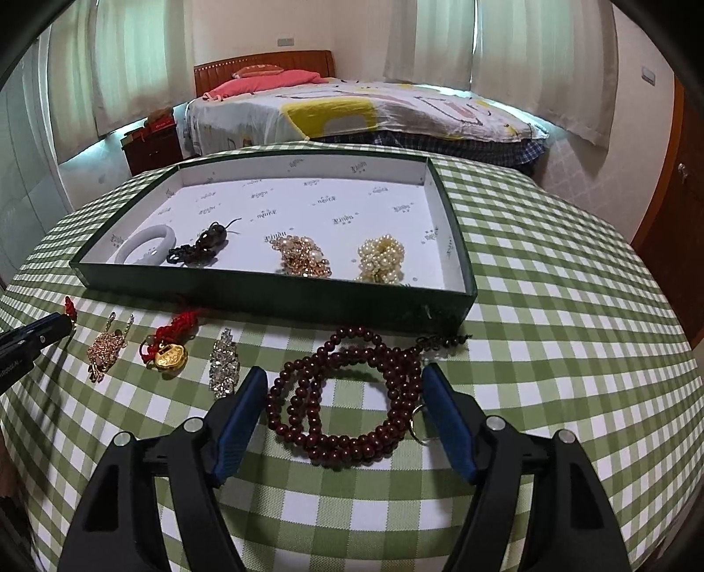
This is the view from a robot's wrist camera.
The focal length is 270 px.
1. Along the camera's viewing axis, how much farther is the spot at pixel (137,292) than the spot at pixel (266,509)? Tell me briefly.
7.6 centimeters.
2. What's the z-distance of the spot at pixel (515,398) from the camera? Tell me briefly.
Somewhere near 11.6 centimeters.
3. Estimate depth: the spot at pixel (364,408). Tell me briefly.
Depth: 11.9 centimeters.
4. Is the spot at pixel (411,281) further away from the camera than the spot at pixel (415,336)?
Yes
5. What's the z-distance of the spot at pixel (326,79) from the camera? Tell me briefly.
It's 181.7 centimeters away.
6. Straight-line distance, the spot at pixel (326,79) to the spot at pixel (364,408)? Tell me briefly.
About 268.2 centimeters, straight-line.
